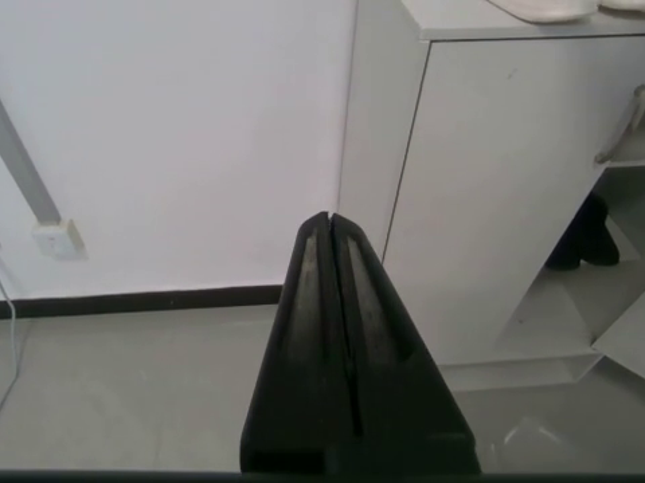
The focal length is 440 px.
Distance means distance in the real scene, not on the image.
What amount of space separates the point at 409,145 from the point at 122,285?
714mm

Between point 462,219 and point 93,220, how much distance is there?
0.629 meters

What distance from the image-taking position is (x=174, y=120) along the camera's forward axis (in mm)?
664

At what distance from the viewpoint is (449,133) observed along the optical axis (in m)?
0.434

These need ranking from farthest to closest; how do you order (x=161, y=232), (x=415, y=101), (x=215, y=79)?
(x=161, y=232) → (x=215, y=79) → (x=415, y=101)

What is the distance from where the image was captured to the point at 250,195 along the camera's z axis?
785 millimetres

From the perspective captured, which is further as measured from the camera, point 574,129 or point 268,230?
point 268,230

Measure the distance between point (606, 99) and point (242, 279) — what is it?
0.712 meters

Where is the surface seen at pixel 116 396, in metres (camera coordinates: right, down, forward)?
(-0.410, 0.308, 0.835)

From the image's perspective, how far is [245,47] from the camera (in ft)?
2.006

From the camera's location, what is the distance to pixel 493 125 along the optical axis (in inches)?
17.18

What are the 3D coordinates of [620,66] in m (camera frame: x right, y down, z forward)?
(0.269, -0.159, 0.417)

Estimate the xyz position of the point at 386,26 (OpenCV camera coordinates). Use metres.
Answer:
(0.063, -0.219, 0.454)

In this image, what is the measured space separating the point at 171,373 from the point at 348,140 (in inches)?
23.07

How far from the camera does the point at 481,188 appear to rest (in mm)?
495

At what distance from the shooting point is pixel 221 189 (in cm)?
76.8

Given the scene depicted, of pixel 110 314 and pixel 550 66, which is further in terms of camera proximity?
pixel 110 314

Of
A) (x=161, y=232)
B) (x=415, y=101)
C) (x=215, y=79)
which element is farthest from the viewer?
(x=161, y=232)

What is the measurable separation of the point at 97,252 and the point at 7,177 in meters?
0.207

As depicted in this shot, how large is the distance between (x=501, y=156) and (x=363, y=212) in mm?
202

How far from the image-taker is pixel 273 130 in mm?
704

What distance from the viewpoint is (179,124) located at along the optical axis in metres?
0.671

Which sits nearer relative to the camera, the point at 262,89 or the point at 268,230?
the point at 262,89
